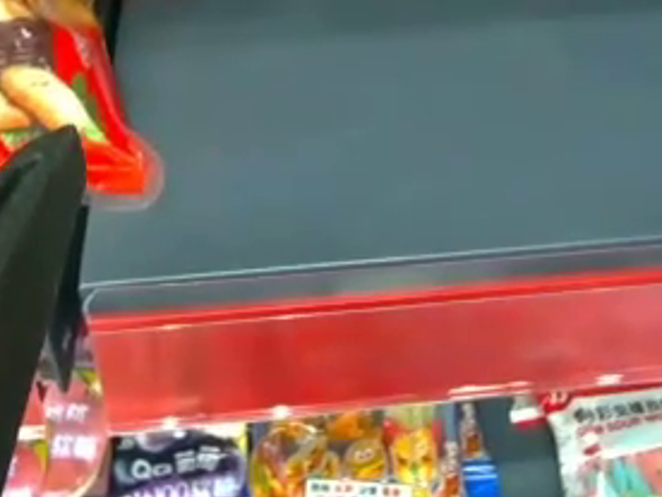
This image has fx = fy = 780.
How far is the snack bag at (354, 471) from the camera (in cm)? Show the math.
Physical span ≈ 14.6 cm
Opposite edges: (251, 469), (460, 474)
Span in pixels = √((460 − 251)² + (474 − 469)²) = 209 px
Depth = focal length × physical span ÷ span in pixels = 780 × 14.6 ÷ 209 = 54.5 cm
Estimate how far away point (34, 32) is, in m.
0.241
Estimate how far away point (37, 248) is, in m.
0.103
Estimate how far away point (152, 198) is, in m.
0.252
